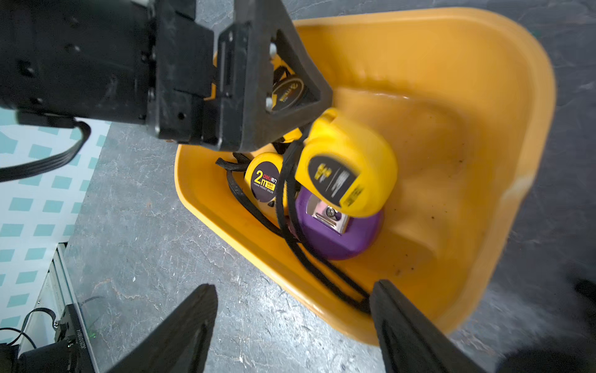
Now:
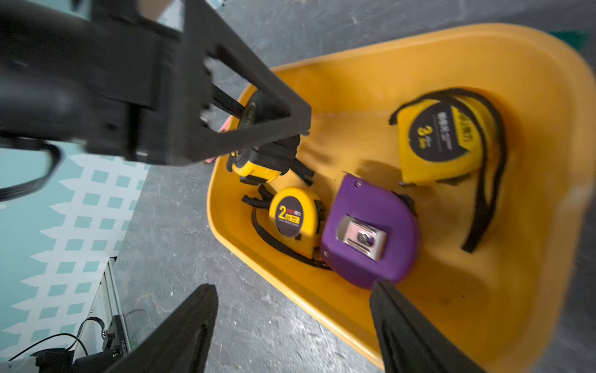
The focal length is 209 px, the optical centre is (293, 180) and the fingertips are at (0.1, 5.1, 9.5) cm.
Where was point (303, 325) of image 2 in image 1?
[272, 303]
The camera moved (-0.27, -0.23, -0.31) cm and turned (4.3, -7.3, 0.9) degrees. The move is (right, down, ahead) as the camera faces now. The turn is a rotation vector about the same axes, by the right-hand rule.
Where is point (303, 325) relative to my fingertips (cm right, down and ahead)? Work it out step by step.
Same point in image 1: (272, 303)
Lens distortion: small
Without the rotation = (272, 303) rotated by (-4.3, 7.3, -0.9) degrees = (300, 325)
Shift in x = 300 - 303 = -3 px, too small to triangulate
Depth by eye ≈ 19.4 cm
Right of the camera ≈ 0.9 cm
Down from the camera ≈ 12.6 cm
From the fingertips = (right, down, depth) - fingertips = (0.9, 12.6, 19.4) - (0.1, 5.1, 9.5) = (0.8, 7.5, 9.9) cm
Between the fingers? no
